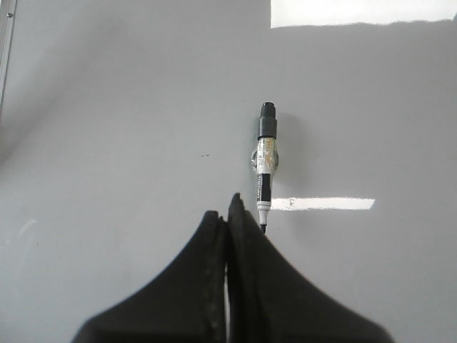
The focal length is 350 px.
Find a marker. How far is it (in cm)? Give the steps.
Location: (265, 163)
Opposite edges: (266, 102), (266, 227)
Apparent size = 227 − 102 = 125 px
Physical size ≈ 13.0 cm
Depth = focal length × physical size / apparent size = 350 × 13.0 / 125 = 36.4 cm
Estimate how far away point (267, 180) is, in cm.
34.8
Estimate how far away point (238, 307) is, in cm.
8.8
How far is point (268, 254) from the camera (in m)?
0.092
